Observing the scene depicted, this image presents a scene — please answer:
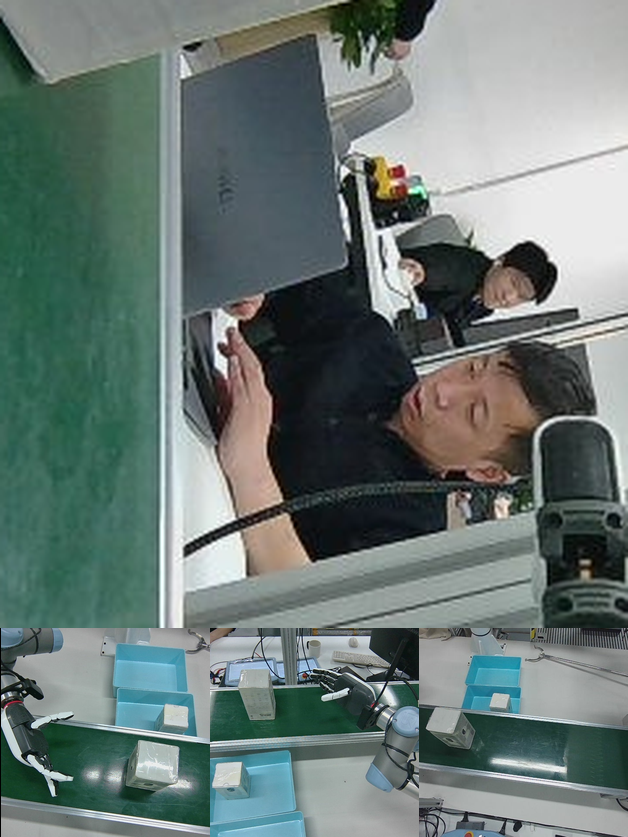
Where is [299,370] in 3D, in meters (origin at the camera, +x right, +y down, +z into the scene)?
(-0.019, 0.077, 1.672)

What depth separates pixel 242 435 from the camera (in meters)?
1.357

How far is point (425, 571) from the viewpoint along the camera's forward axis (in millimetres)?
466

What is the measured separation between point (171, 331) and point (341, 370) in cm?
123.9

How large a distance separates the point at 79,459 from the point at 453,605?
0.665 feet

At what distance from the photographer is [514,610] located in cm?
44.8

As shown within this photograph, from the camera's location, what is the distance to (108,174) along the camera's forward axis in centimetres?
38.5

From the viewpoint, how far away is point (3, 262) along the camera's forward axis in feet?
0.943

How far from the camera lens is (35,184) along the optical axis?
0.319 meters

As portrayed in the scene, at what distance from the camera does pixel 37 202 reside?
12.51 inches

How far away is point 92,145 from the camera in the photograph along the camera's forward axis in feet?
1.239

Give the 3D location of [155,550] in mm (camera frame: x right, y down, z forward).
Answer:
(-44, 66, 344)

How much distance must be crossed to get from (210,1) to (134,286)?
0.333 ft

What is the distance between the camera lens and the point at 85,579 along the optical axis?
0.945 ft

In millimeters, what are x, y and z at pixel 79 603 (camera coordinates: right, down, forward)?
(-53, 66, 281)
